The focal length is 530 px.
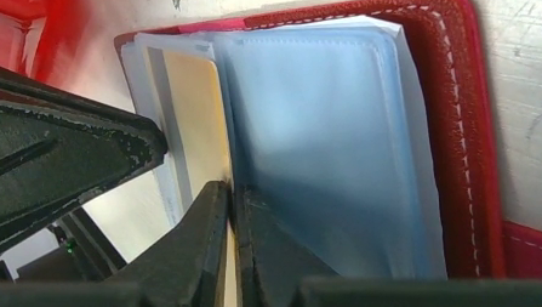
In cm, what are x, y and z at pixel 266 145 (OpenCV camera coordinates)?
(-0.1, -0.2, 13.3)

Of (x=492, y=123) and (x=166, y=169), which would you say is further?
(x=166, y=169)

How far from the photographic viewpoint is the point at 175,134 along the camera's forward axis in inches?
7.03

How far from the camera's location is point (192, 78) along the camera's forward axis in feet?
0.502

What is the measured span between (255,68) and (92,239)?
412mm

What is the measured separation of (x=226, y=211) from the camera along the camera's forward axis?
133 millimetres

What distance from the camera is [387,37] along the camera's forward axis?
0.296 ft

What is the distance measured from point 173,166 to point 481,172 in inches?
4.62

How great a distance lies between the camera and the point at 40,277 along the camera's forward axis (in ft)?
1.549

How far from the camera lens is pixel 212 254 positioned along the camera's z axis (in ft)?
0.333

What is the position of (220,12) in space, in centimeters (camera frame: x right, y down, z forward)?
(-1.4, -3.8, 14.2)

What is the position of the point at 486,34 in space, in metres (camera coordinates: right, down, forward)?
(0.033, -0.018, 0.082)

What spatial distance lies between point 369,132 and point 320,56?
1.8 cm

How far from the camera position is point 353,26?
3.86 inches

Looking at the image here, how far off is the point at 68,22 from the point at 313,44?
0.647ft

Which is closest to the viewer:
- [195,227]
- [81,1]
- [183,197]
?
[195,227]

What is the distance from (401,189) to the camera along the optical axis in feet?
0.330

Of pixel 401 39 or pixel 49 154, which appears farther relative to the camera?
pixel 49 154

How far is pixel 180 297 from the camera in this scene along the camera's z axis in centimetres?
7.0

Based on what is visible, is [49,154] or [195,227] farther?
[49,154]

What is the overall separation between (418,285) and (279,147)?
0.095 m

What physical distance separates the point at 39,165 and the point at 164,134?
0.140 feet

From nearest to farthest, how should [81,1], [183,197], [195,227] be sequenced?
[195,227] → [183,197] → [81,1]
